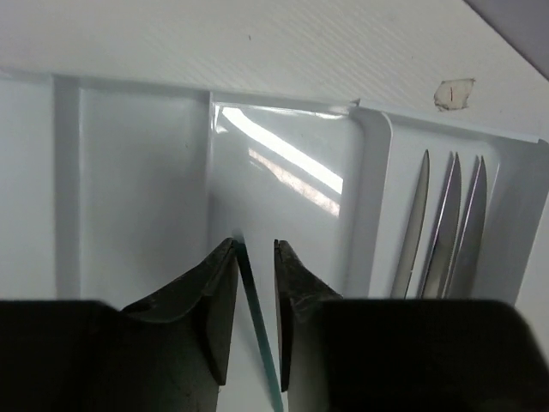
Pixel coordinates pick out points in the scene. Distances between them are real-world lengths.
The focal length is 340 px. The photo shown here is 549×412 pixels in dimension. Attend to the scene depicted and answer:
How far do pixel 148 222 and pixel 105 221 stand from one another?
27mm

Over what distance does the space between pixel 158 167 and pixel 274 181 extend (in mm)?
74

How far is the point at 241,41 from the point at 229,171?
0.081m

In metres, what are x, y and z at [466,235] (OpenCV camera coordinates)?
(0.146, 0.019, 0.246)

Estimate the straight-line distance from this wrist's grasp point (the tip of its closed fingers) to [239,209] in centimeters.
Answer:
7.6

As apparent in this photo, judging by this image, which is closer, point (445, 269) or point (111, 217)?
point (111, 217)

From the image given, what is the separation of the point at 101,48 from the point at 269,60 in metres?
0.101

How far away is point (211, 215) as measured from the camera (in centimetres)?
22.0

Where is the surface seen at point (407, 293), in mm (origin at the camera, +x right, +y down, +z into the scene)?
(103, 62, 248)

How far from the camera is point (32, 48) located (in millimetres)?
193

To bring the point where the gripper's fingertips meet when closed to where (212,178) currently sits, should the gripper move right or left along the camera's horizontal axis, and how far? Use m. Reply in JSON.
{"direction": "left", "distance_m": 0.030}

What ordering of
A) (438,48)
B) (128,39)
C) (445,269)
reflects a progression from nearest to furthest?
(128,39) < (438,48) < (445,269)

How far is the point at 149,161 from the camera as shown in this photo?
21.0 centimetres

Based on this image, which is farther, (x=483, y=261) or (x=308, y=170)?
(x=483, y=261)

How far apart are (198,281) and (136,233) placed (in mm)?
127

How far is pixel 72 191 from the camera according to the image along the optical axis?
0.207 metres

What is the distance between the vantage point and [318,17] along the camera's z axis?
0.697ft

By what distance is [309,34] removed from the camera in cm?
21.3

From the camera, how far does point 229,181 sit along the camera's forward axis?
218 millimetres

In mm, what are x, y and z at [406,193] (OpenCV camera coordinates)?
(97, -11, 236)

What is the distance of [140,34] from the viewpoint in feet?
0.657

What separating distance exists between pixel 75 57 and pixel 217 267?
0.166 metres

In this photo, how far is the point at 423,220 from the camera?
23.8 cm

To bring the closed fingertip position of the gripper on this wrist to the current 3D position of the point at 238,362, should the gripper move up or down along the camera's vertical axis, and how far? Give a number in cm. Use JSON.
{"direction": "down", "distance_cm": 9.3}

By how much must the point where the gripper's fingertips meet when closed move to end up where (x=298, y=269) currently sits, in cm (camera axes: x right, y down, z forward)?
(1.5, 0.3, -3.7)

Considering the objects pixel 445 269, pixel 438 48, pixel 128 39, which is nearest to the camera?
pixel 128 39
